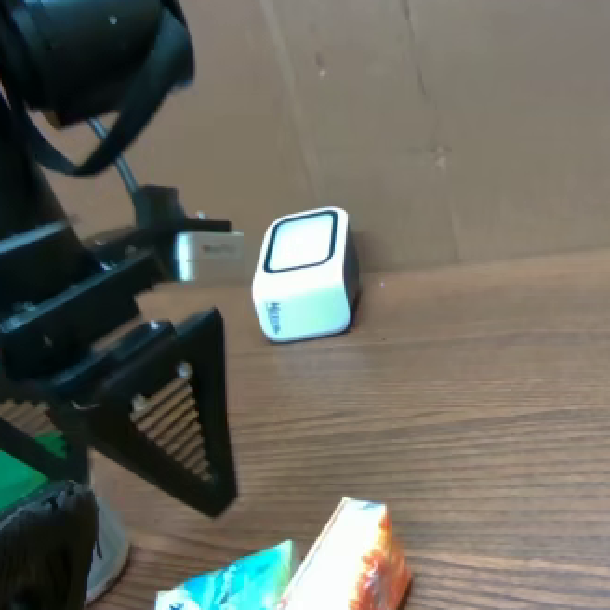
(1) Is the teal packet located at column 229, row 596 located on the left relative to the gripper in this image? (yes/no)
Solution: Yes
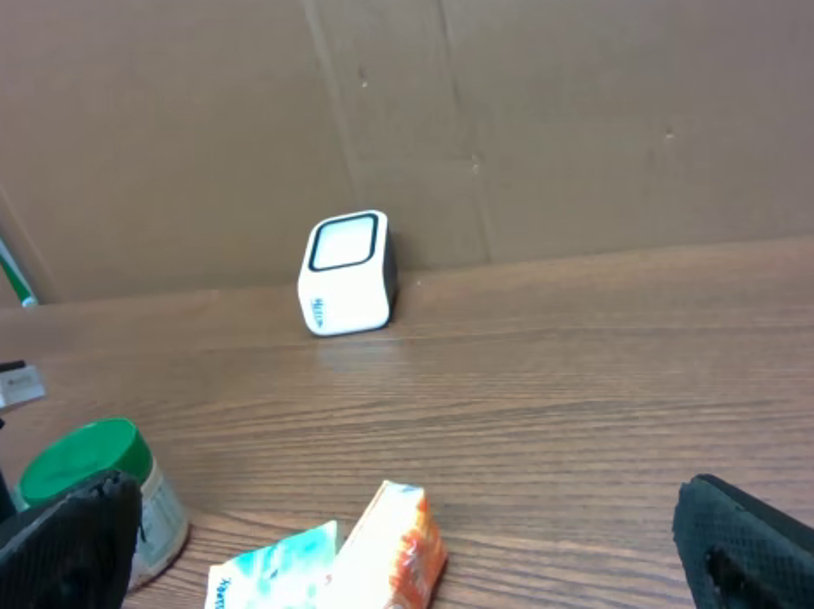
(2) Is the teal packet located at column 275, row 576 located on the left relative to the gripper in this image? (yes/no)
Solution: Yes
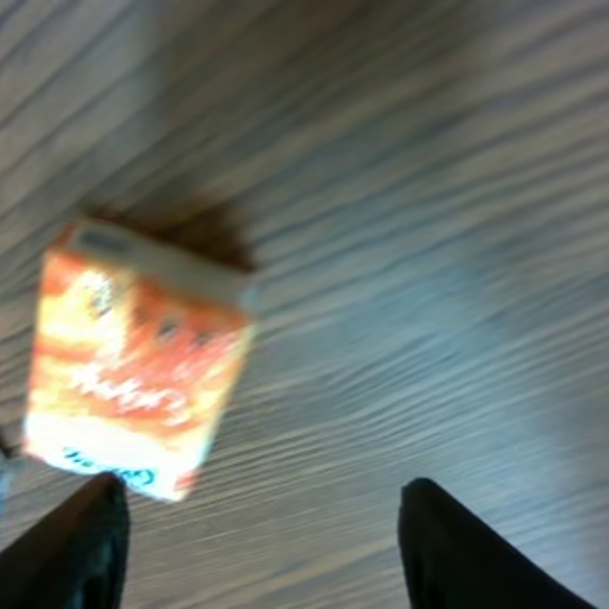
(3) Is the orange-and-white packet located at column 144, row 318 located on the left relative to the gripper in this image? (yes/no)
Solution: Yes
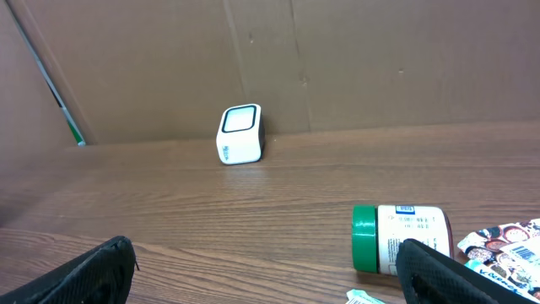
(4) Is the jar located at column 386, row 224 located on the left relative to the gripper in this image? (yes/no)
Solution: No
